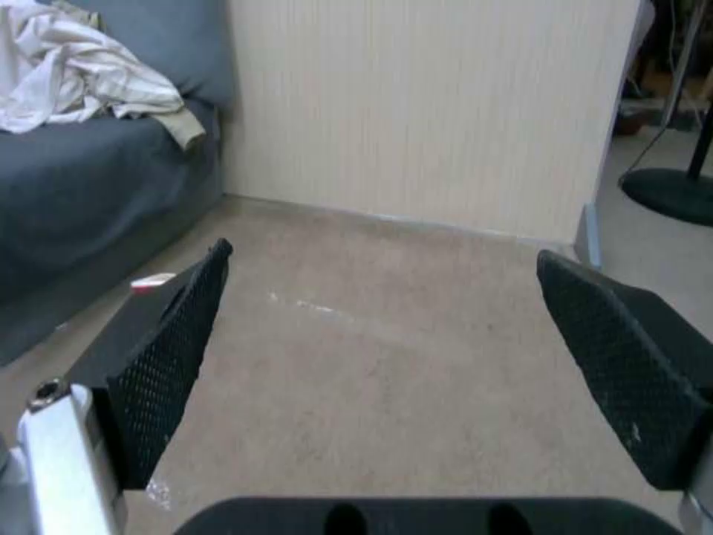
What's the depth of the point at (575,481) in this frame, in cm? 54.9 centimeters.
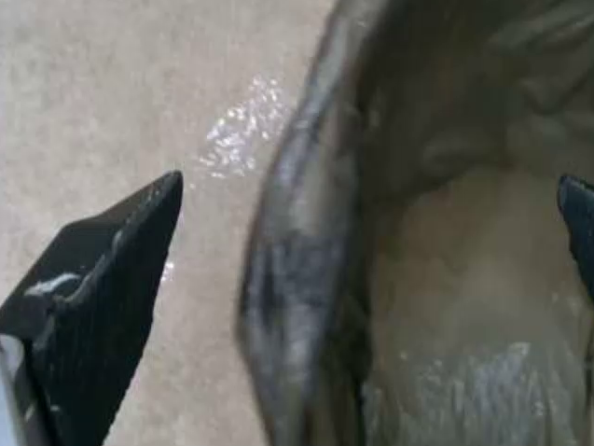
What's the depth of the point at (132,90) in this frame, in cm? 38.0 centimeters.
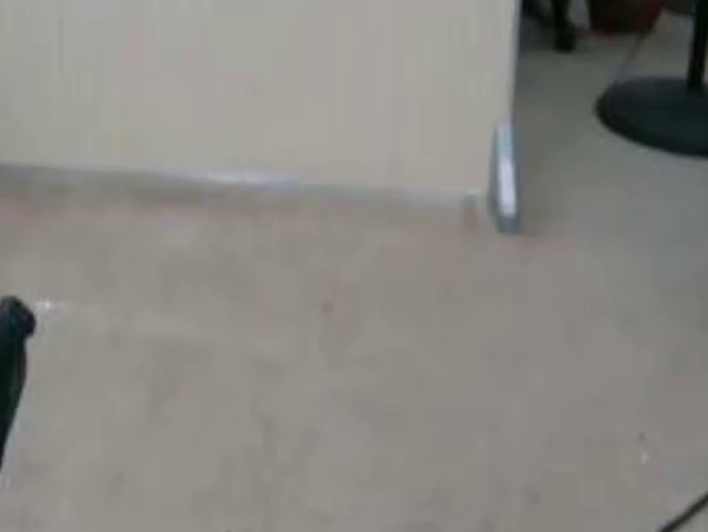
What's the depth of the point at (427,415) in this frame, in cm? 100.9 centimeters.
